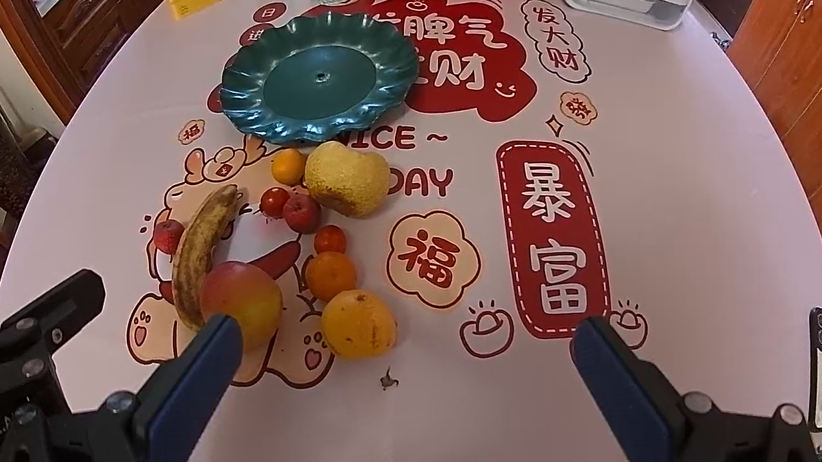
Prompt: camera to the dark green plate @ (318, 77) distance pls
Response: 0.452 meters or so.

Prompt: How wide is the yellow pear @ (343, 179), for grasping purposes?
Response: Best guess: 0.071 meters.

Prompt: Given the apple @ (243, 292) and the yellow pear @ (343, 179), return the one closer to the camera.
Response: The apple sits closer.

